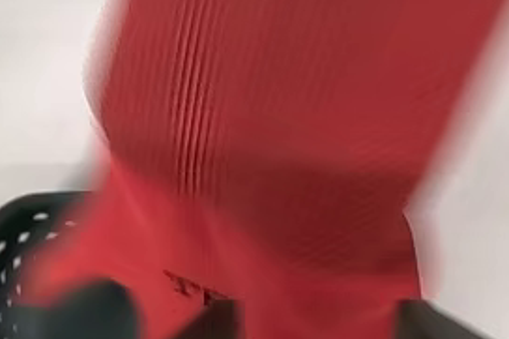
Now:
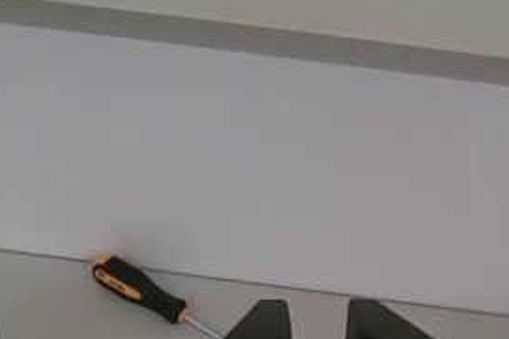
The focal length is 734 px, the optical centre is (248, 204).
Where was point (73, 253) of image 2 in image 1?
out of view
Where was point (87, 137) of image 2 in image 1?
out of view
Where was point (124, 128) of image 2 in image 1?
out of view
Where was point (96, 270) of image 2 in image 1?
out of view
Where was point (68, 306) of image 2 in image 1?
out of view
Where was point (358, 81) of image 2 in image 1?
out of view
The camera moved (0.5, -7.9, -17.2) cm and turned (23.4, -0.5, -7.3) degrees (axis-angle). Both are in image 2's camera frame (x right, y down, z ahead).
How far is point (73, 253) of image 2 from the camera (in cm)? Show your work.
Match in image 1: out of view, so can't triangulate
Estimated depth ≈ 70.2 cm
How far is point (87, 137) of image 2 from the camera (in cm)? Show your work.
Match in image 1: out of view, so can't triangulate
Estimated depth ≈ 60.2 cm
